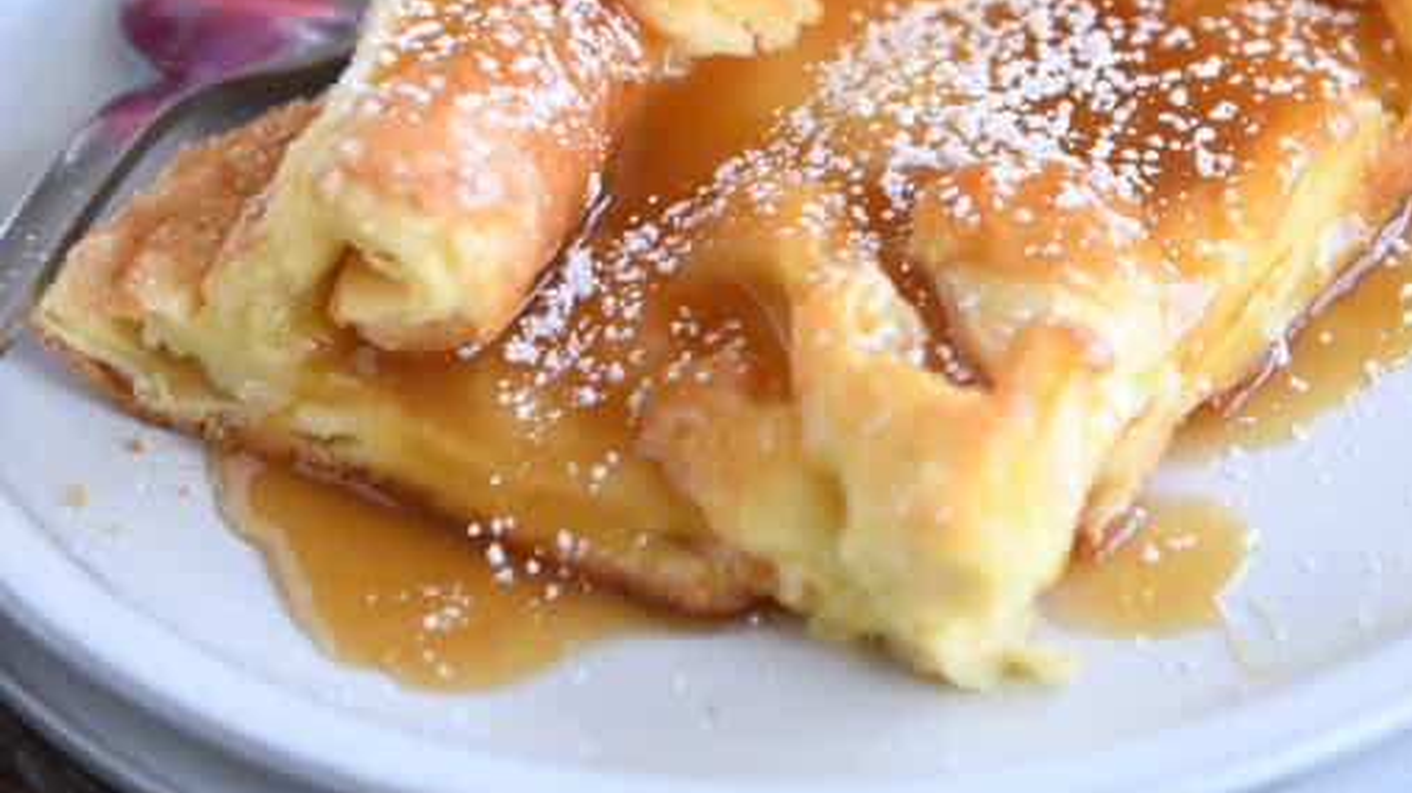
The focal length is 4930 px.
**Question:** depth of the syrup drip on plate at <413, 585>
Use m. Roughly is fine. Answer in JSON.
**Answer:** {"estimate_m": 0.39}

